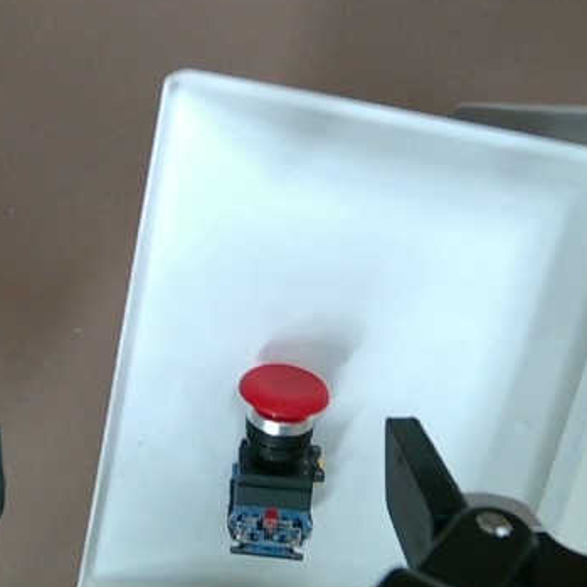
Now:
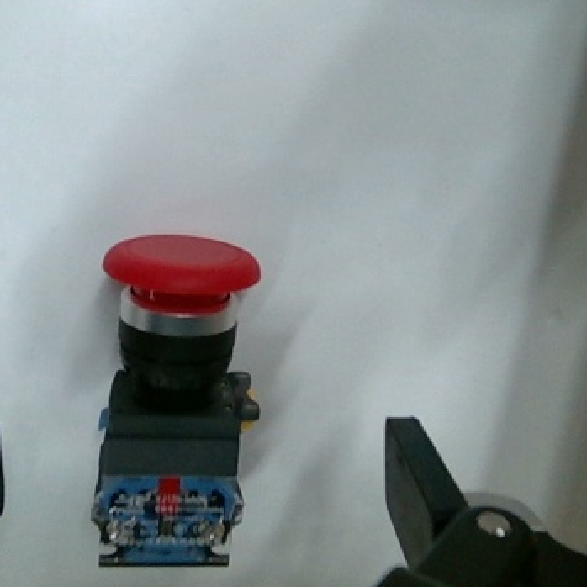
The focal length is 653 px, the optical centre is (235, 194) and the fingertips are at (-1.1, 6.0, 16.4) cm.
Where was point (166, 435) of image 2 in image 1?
[270, 486]
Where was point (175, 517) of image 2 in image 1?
[274, 530]
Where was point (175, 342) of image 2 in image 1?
[278, 438]
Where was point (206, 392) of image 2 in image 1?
[294, 464]
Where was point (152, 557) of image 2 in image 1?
[259, 551]
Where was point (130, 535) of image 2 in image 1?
[248, 538]
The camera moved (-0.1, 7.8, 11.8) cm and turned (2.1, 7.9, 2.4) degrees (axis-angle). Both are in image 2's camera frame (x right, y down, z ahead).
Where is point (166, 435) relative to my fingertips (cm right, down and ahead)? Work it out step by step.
In image 1: (270, 486)
Lens distortion: small
With the camera's turn undone = (270, 486) rotated by (-2.1, -7.9, -2.4) degrees = (193, 516)
Parallax in y = 516 - 435 = 81 px
Pixels from centre = 516 - 194 = 322 px
Depth = (focal length × move down - pixels from centre × move ahead) / parallax = (653 × 7.8 - 322 × 11.8) / 81 = (5093.4 - 3799.6) / 81 = 1293.8 / 81 = 16.0 cm
Right of the camera = (x - centre x) × depth / focal length = (166 - 235) × 16.0 / 653 = -1.7 cm
Down from the camera = (y - centre y) × depth / focal length = (435 - 194) × 16.0 / 653 = 5.9 cm
From the fingertips = (right, down, depth) - fingertips = (-1.7, 5.9, 16.0) - (-1.1, 6.0, 16.4) = (-0.6, -0.1, -0.4) cm
Between the fingers? yes
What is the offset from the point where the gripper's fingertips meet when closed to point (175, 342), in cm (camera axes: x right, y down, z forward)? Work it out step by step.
In image 1: (278, 438)
Lens distortion: small
With the camera's turn undone = (278, 438) rotated by (-2.1, -7.9, -2.4) degrees = (199, 465)
Parallax in y = 465 - 342 = 123 px
Pixels from centre = 465 - 194 = 271 px
Depth = (focal length × move down - pixels from centre × move ahead) / parallax = (653 × 7.8 - 271 × 11.8) / 123 = (5093.4 - 3197.8) / 123 = 1895.6 / 123 = 15.4 cm
Right of the camera = (x - centre x) × depth / focal length = (175 - 235) × 15.4 / 653 = -1.4 cm
Down from the camera = (y - centre y) × depth / focal length = (342 - 194) × 15.4 / 653 = 3.5 cm
From the fingertips = (right, down, depth) - fingertips = (-1.4, 3.5, 15.4) - (-1.1, 6.0, 16.4) = (-0.3, -2.5, -1.0) cm
Between the fingers? no
